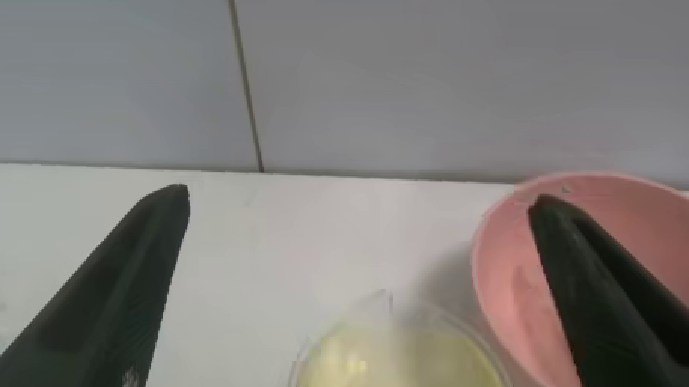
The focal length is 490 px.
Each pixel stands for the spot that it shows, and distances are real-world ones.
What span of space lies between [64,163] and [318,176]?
0.709ft

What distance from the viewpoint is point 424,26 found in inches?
11.65

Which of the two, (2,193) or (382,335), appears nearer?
(382,335)

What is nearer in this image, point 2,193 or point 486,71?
point 486,71

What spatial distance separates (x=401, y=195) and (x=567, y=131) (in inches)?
4.77

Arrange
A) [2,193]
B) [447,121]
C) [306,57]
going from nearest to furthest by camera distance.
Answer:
[306,57], [447,121], [2,193]

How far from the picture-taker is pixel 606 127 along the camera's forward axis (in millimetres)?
342

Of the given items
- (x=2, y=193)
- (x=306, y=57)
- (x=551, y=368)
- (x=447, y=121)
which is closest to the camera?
(x=551, y=368)

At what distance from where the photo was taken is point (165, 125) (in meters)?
0.365

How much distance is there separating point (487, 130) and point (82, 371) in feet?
1.051

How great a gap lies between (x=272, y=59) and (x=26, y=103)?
19.4 centimetres

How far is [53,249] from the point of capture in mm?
341

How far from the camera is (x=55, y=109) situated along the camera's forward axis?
0.358 m

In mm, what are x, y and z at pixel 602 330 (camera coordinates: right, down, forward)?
(47, 25, 91)

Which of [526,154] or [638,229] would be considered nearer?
[638,229]

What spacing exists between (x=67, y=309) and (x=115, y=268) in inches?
0.47

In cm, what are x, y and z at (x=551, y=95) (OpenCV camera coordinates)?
(13.2, -6.2, 32.6)

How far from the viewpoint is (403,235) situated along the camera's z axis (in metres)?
0.350

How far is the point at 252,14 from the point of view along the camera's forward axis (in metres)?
0.296

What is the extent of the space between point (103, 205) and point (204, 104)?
0.379 feet

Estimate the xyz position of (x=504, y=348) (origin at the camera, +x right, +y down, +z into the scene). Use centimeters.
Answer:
(7.1, 6.9, 21.7)

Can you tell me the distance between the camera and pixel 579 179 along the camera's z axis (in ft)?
0.942

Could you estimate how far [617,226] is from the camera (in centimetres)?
29.5
